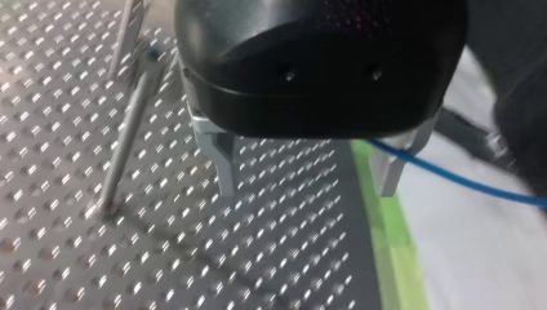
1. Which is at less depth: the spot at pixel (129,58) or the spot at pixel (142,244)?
the spot at pixel (129,58)
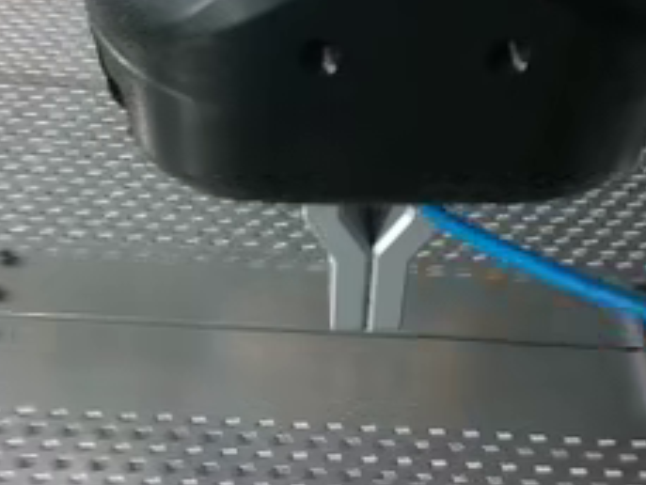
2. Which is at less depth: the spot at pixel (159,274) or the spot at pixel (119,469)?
the spot at pixel (119,469)
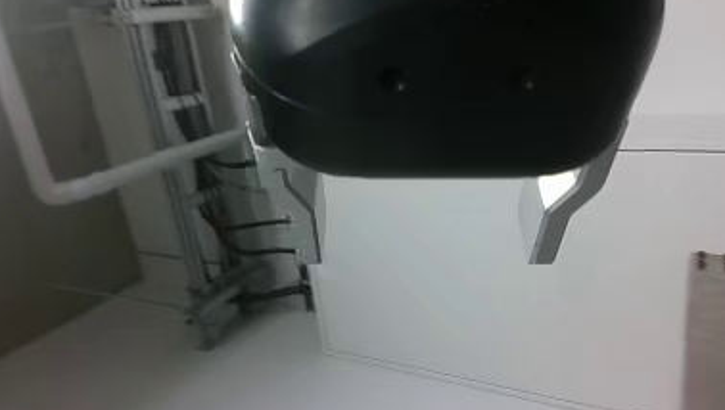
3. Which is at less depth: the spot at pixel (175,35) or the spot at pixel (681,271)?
the spot at pixel (681,271)
